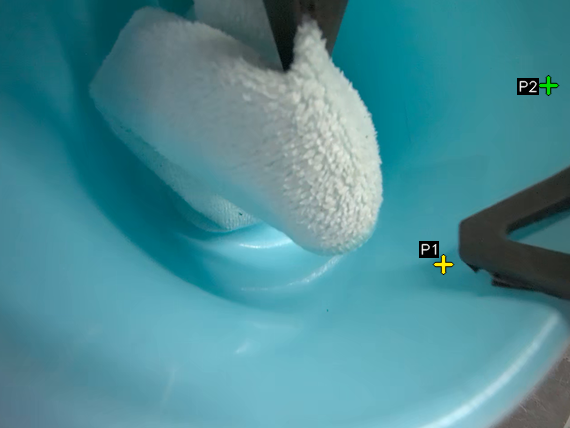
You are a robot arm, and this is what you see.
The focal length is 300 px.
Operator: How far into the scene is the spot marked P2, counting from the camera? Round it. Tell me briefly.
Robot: It's about 11 centimeters away.
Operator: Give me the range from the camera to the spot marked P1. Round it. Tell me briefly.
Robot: Approximately 12 centimeters.
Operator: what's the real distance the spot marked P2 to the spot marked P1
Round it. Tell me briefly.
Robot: Looks like 8 centimeters.
